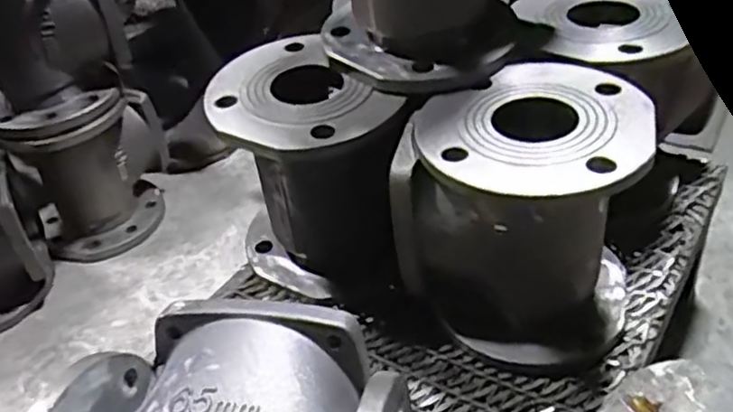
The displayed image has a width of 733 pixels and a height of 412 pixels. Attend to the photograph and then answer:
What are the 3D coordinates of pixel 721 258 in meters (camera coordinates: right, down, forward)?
(0.473, 0.070, 0.900)

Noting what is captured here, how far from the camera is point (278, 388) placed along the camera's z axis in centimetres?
41.5

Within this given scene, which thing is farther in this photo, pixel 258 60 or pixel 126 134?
pixel 126 134

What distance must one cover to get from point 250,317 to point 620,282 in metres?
0.353

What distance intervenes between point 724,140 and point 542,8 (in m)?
0.627

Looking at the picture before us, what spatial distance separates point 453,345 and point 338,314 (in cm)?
18.8

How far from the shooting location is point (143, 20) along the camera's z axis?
123.3 centimetres

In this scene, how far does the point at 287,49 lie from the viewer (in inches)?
25.34

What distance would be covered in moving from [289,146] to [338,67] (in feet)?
0.339

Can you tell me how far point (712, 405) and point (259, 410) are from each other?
1.063ft

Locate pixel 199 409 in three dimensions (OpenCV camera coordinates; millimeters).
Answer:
(-99, 121, 401)

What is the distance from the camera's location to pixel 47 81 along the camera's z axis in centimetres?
88.4

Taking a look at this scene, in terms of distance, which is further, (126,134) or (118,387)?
(126,134)

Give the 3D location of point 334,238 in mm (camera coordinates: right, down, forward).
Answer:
(-31, 32, 652)

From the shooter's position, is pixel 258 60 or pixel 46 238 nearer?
pixel 258 60

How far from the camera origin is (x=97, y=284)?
1.031 m

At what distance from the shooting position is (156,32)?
50.51 inches

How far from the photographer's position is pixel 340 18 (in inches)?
24.84

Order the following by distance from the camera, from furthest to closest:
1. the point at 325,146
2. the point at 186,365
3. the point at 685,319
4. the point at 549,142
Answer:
the point at 685,319
the point at 325,146
the point at 549,142
the point at 186,365

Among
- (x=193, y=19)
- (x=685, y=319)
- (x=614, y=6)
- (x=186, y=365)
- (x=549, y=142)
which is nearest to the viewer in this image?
(x=186, y=365)

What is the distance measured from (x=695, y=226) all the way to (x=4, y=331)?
0.893m

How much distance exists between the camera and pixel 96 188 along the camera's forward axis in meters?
1.029

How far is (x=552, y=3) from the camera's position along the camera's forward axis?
645 millimetres
